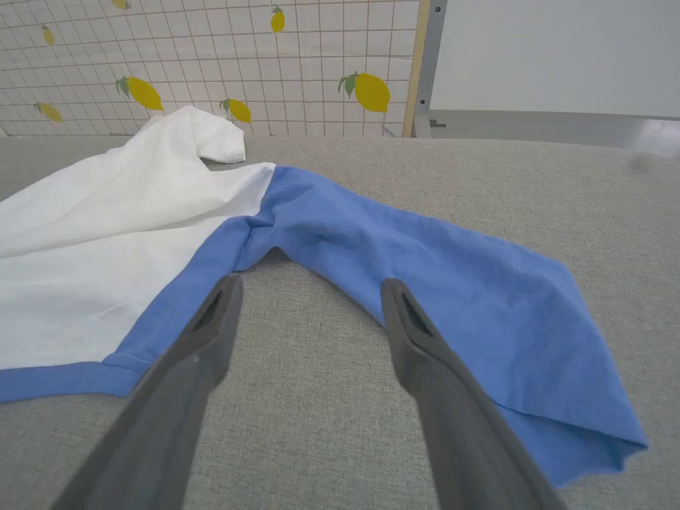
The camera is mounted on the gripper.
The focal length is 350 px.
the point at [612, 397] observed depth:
6.7 inches
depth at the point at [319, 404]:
7.4 inches
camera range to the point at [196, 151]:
12.4 inches
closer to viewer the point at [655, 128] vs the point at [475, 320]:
the point at [475, 320]
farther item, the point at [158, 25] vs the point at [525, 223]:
the point at [158, 25]
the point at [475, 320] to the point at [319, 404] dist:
4.0 inches
